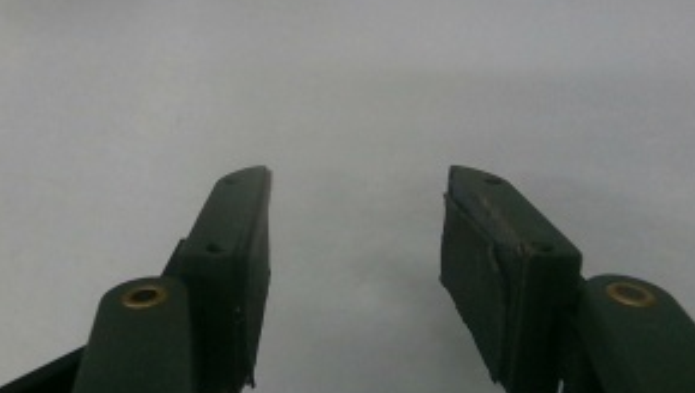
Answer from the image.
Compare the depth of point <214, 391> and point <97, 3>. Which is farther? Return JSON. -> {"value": "point <97, 3>"}
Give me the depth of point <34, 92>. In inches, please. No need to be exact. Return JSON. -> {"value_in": 8}
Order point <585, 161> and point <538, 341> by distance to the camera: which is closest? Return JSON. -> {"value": "point <538, 341>"}
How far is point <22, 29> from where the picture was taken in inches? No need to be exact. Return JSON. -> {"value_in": 9}
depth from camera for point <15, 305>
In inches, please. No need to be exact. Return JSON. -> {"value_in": 6}
